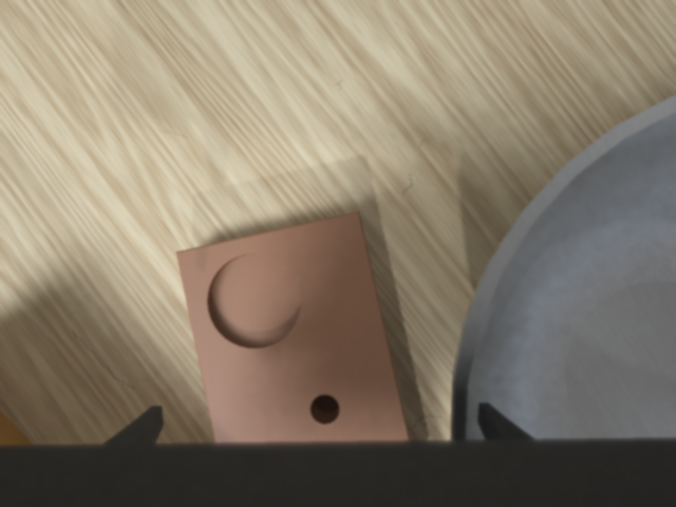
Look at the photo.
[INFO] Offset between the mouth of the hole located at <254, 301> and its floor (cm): 0.3
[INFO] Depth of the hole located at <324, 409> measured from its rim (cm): 1.2
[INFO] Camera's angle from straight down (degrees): 3
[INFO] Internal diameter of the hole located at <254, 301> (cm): 2.7
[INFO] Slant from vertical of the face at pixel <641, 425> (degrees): 90
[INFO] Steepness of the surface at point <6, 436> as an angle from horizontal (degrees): 90
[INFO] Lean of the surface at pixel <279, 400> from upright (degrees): 90
